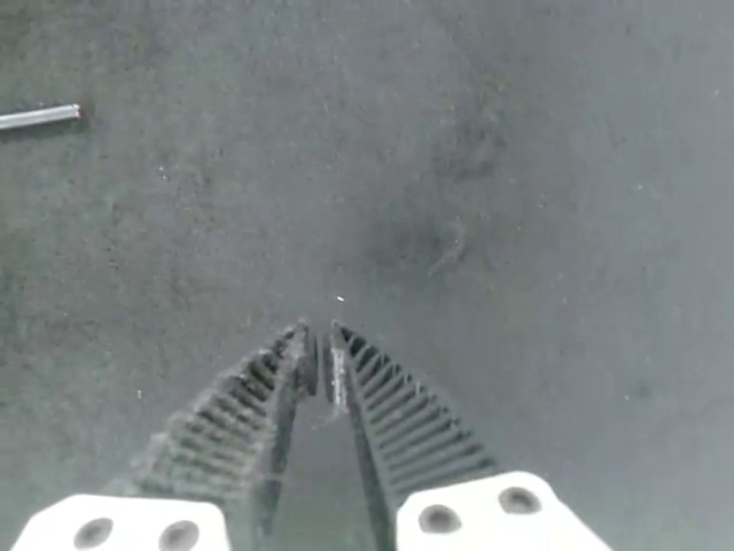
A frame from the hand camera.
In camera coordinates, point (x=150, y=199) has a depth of 0.180 m.
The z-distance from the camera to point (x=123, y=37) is 0.176 m.
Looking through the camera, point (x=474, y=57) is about 0.212 m away.
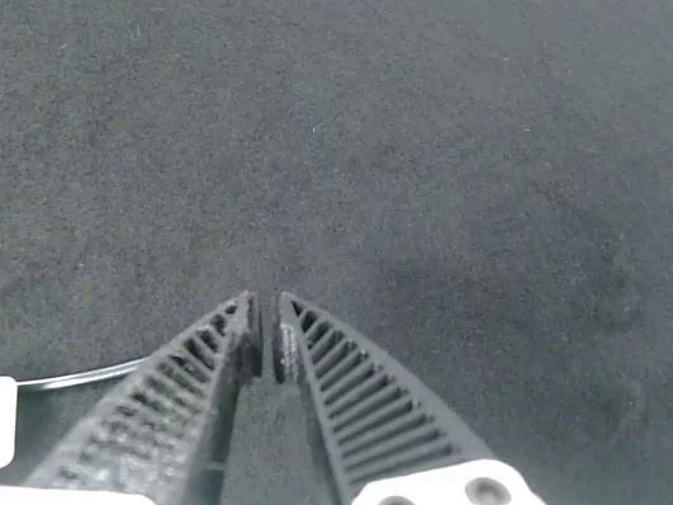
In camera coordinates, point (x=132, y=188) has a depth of 0.233 m.
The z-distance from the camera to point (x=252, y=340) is 0.128 m.
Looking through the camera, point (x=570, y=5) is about 0.289 m away.
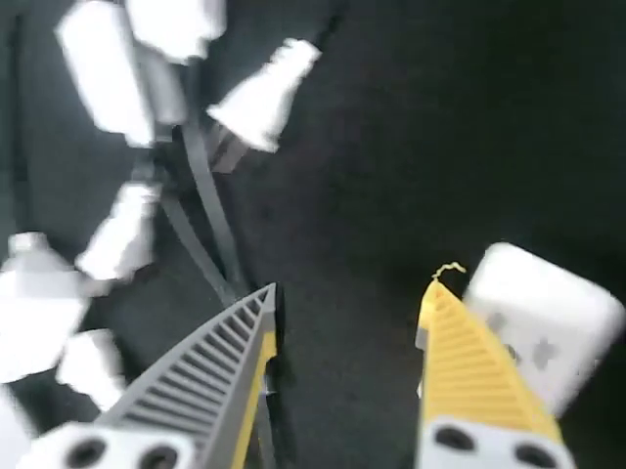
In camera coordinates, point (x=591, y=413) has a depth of 0.121 m.
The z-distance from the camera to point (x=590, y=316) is 0.106 m.
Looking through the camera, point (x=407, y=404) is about 0.141 m away.
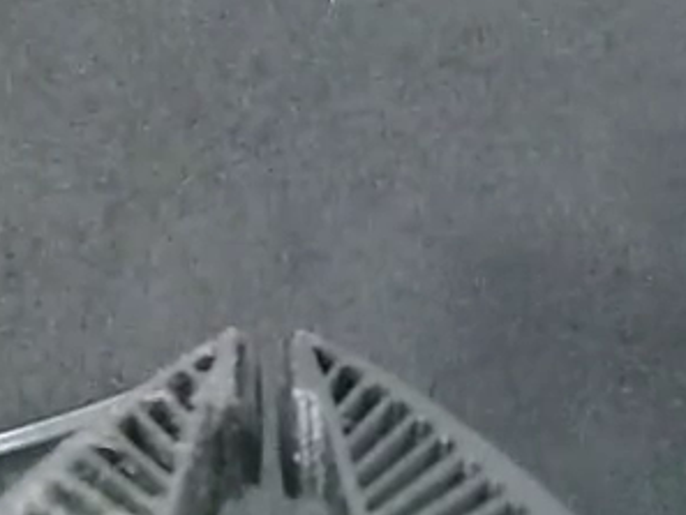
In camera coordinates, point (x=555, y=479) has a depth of 0.205 m.
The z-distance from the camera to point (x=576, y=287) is 0.220 m.
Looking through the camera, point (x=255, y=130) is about 0.232 m away.
